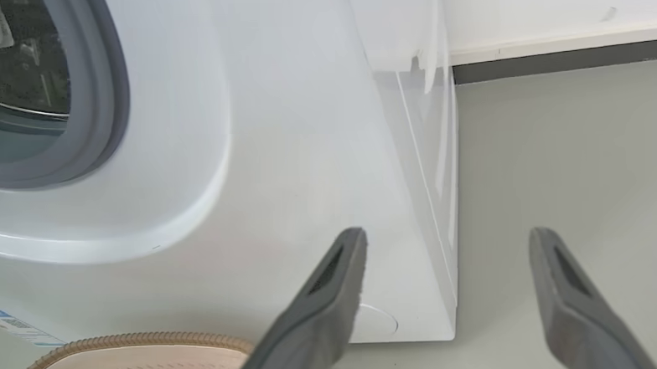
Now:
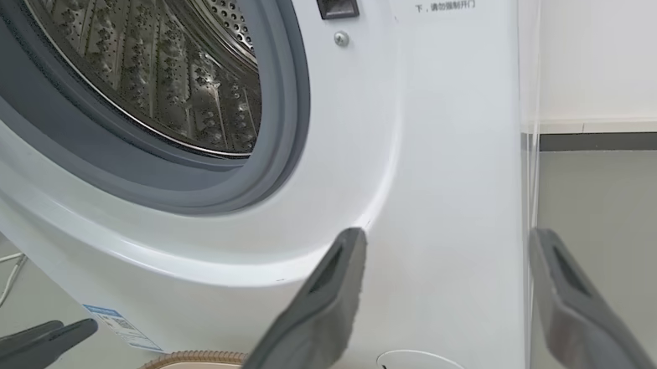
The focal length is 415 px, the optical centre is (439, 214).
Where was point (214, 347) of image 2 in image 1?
[113, 332]
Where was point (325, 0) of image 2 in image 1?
out of view
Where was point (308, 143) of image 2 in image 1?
[132, 86]
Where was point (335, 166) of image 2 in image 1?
[171, 107]
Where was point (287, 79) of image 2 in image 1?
[72, 1]
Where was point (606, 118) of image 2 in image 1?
[519, 40]
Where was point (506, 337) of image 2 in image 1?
[413, 274]
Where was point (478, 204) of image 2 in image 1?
[336, 130]
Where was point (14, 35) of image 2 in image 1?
out of view
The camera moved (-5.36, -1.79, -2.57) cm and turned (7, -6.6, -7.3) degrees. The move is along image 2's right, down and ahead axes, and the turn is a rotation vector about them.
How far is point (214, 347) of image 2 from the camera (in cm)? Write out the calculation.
Same point in image 1: (113, 332)
Lens distortion: too large to triangulate
Depth by eye ≈ 55.5 cm
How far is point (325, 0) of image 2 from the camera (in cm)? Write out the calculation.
Same point in image 1: out of view, so can't triangulate
Depth by eye ≈ 23.1 cm
